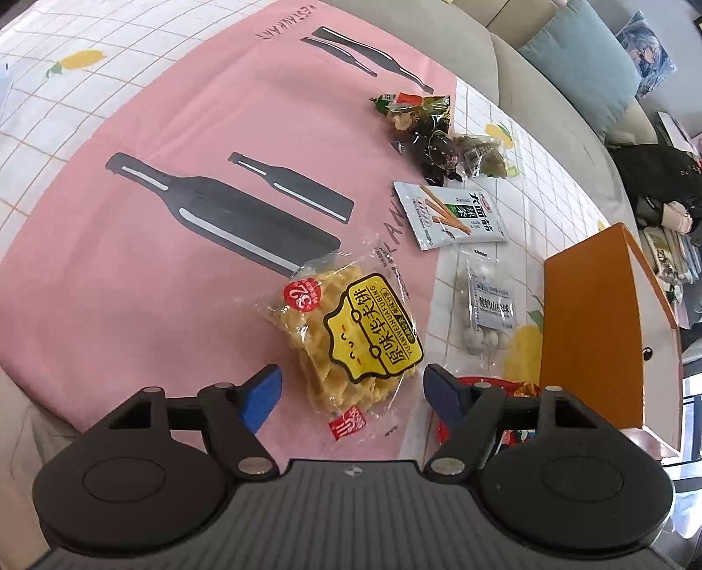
(1) From the camera's point of view, is the spot at pixel column 295, row 19 or the spot at pixel column 341, row 299 farther away?
Solution: the spot at pixel column 295, row 19
(2) What's the distance to the spot at pixel column 242, row 318 from the camera position (cm)? Roughly is fine.
Solution: approx. 18 cm
(3) Where along the depth axis is the spot at pixel column 78, row 333, counting from the camera (cm)? Roughly is fine.
Solution: approx. 13 cm
(4) the depth at the spot at pixel column 171, row 323 (cm)? Roughly is fine.
Solution: approx. 16 cm
(5) Assess if the spot at pixel column 428, row 197 is at a larger distance from the camera than the spot at pixel column 208, row 304.
Solution: yes
